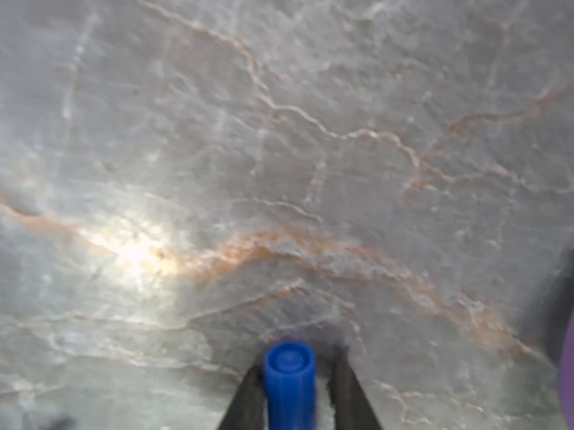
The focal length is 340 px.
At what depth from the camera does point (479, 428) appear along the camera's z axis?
108 mm

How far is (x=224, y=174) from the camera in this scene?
0.262ft

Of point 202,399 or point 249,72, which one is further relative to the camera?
point 202,399

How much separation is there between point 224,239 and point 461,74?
67 millimetres

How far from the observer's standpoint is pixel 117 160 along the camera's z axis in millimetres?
78

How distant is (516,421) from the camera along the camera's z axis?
0.11m

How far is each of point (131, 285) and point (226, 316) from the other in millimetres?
25

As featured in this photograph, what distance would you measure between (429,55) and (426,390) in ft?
0.29

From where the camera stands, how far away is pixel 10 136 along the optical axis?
0.248ft

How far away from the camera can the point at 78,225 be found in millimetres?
83

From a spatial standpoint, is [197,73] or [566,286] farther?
[566,286]

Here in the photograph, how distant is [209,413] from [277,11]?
0.331 feet

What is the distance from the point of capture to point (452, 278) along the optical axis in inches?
3.59

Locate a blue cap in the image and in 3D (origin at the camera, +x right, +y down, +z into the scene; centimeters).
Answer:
(290, 418), at (0.1, 4.8, 8.9)

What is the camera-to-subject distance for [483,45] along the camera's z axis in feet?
0.24

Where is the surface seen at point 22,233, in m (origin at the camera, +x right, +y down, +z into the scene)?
(-0.062, 0.004, 0.083)

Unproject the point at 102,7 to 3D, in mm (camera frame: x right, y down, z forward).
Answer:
(-38, -40, 68)
